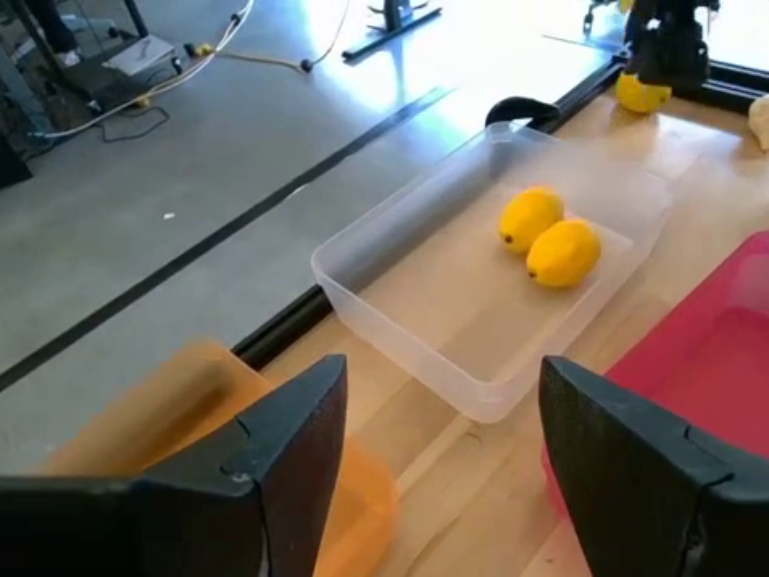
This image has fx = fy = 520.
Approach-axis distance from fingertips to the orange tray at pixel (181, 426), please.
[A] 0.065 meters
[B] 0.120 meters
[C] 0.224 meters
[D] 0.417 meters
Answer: [C]
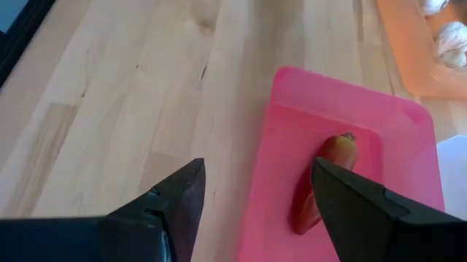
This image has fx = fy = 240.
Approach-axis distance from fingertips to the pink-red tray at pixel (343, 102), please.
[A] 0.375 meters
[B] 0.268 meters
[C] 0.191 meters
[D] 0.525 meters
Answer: [C]
